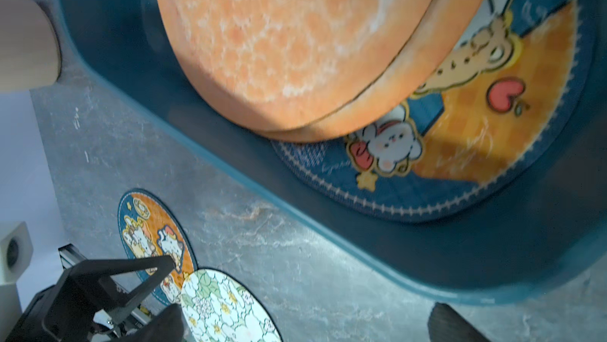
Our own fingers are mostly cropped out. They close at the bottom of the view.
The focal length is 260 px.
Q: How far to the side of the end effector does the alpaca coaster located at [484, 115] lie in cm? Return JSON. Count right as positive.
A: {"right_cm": 10.0}
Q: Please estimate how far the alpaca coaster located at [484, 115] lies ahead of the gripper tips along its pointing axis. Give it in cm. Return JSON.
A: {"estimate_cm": 7.9}
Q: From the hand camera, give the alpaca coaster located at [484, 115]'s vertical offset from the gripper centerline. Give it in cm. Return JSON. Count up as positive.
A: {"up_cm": 5.3}
